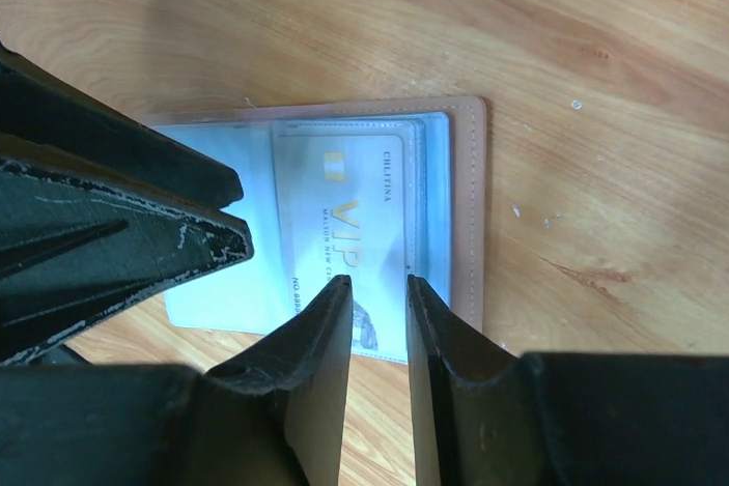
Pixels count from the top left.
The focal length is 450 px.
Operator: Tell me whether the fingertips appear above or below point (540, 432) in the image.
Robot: above
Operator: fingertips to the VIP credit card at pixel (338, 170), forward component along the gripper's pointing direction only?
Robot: about 1.8 in
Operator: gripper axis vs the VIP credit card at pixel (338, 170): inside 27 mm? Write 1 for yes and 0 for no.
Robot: 1
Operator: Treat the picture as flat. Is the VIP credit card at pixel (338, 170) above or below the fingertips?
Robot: above
